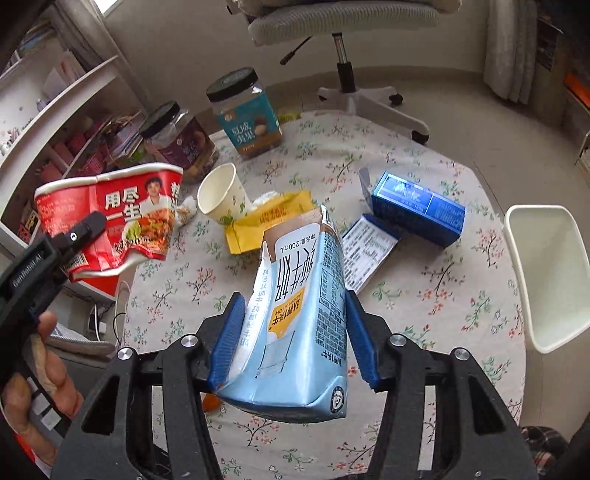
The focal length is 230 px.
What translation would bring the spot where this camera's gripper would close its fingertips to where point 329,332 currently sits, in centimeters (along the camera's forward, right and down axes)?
(-3.9, 1.3, 0.2)

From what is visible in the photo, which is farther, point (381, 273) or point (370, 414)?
point (381, 273)

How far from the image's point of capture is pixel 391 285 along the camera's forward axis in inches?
9.29

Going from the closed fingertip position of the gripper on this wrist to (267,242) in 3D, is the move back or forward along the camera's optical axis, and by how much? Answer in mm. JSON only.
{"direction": "forward", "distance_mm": 22}

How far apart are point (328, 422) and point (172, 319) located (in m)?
0.26

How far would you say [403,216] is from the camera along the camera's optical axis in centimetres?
23.0

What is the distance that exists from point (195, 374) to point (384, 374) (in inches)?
2.49

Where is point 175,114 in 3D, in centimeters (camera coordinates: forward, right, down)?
(32.1, -21.5, -22.8)

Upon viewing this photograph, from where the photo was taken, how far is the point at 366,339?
0.08 metres

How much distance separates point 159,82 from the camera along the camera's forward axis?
2.883 feet

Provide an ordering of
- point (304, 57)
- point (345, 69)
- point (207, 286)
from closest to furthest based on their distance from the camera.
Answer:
point (207, 286), point (345, 69), point (304, 57)

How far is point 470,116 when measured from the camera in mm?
680

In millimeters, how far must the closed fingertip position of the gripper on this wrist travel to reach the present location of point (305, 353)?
53

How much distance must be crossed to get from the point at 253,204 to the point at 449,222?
24.9 cm

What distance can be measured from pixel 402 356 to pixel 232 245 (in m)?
0.23

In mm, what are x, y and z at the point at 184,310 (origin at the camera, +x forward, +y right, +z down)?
(293, -161, 100)

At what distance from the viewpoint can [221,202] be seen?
0.860 ft

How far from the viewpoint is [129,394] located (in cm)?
4.4

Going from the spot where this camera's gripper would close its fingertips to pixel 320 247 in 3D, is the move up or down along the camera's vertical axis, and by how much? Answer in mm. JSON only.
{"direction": "up", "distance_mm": 33}

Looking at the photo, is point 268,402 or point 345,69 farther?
point 345,69

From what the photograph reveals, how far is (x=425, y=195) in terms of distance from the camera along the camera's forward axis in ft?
0.71

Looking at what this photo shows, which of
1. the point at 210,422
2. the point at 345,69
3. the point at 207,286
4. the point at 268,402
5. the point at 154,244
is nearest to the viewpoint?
the point at 268,402

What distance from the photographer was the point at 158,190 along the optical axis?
162mm

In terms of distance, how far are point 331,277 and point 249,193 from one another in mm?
284

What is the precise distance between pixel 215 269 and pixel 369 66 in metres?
1.26

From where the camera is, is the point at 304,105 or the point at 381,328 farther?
the point at 304,105

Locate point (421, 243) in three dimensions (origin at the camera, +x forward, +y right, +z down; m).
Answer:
(0.248, 0.154, 0.002)
